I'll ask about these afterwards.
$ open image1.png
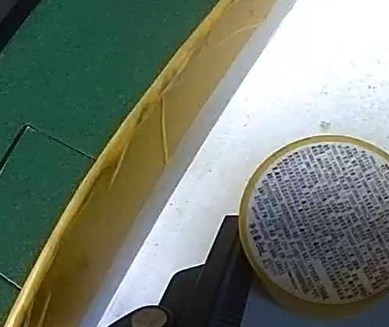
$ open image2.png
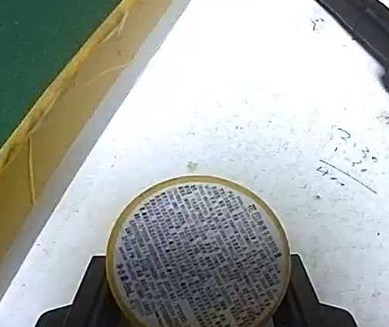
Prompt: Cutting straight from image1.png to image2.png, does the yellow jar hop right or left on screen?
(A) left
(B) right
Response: (A) left

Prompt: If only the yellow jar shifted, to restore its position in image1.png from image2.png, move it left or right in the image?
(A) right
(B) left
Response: (A) right

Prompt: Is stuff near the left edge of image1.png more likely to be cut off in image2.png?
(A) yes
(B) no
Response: (A) yes

